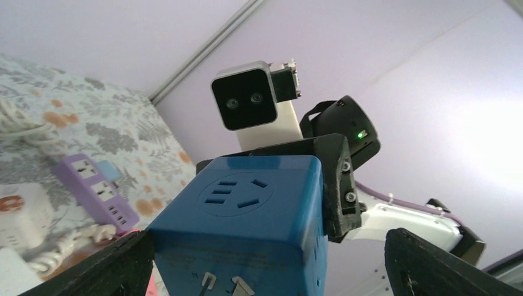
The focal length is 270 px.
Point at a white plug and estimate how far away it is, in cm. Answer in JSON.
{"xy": [26, 209], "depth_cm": 29.3}
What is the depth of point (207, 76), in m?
0.89
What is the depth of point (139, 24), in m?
0.64
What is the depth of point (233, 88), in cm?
18.7
